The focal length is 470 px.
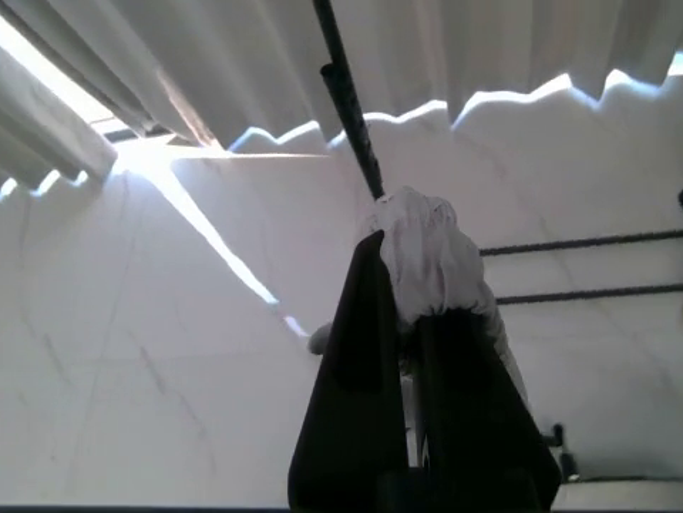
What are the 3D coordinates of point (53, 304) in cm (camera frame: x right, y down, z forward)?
(-96.8, 16.1, 156.2)

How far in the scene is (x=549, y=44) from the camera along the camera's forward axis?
4.185 ft

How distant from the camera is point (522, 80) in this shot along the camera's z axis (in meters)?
1.370

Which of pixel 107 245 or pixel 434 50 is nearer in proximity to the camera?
pixel 434 50

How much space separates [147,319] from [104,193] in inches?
23.47

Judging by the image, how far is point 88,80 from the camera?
1492mm

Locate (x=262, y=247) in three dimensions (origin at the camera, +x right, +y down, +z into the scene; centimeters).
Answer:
(-24.3, -2.8, 144.2)

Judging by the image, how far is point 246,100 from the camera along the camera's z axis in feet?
4.966

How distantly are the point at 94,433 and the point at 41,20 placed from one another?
1164mm

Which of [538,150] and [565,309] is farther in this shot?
[538,150]

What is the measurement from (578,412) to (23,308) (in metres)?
1.727

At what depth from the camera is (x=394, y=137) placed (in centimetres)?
149.6

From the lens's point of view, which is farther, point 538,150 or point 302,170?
point 302,170

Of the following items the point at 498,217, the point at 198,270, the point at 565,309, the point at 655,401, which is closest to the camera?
the point at 655,401

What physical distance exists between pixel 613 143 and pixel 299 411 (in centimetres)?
114.0

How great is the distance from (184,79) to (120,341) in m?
0.830

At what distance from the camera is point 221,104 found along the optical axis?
1534 millimetres

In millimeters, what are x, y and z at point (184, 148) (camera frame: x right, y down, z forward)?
(-583, -400, 1728)

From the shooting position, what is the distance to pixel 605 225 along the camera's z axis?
1.180 meters

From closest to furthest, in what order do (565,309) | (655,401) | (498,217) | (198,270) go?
(655,401) < (565,309) < (498,217) < (198,270)

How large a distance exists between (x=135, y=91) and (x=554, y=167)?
1341 mm

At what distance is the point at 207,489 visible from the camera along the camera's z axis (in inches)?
44.72

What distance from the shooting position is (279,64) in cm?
137.3
